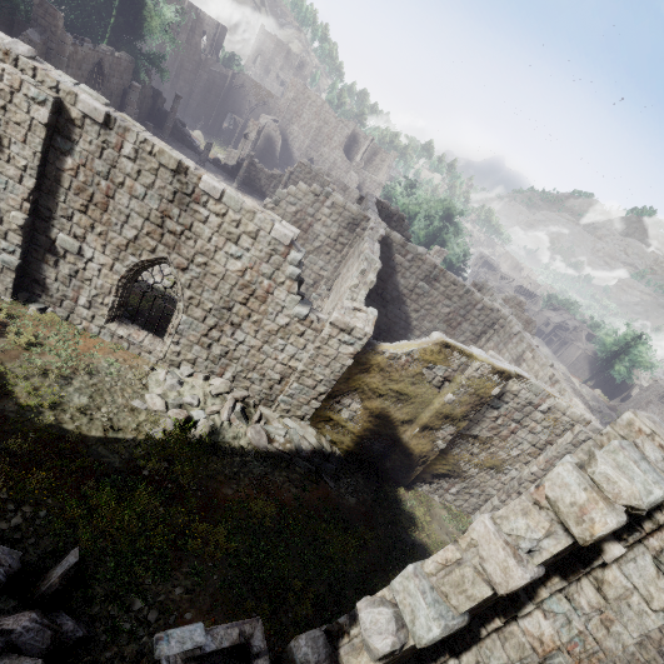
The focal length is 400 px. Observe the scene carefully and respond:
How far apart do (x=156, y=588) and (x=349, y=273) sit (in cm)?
1289

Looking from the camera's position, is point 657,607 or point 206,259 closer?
point 657,607

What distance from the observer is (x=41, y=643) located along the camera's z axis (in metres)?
6.20

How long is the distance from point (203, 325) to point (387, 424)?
23.6 feet

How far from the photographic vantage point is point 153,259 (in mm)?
12416

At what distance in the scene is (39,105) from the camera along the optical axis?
10631mm

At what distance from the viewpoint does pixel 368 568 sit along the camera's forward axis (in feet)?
36.9

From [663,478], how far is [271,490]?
387 inches

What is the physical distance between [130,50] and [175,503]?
3470cm

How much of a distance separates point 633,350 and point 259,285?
259 feet

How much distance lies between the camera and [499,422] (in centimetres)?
1398

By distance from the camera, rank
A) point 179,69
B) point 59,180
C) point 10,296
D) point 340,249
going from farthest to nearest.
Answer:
point 179,69 → point 340,249 → point 10,296 → point 59,180

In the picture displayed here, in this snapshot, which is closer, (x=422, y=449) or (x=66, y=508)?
(x=66, y=508)

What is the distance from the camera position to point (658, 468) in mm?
4750

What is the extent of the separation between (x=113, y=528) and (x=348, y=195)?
4761 cm

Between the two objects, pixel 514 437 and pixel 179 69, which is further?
pixel 179 69

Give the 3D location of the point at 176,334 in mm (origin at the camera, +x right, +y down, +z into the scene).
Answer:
(-5059, 128, 13454)

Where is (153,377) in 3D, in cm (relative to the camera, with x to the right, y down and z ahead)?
(-583, 152, 1336)

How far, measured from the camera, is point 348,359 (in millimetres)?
12924

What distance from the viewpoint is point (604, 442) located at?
5.50m

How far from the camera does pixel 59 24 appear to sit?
75.5 feet

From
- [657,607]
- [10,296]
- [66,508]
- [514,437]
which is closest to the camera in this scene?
[657,607]

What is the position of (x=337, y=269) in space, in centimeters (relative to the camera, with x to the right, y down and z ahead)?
(33, -328, 2173)
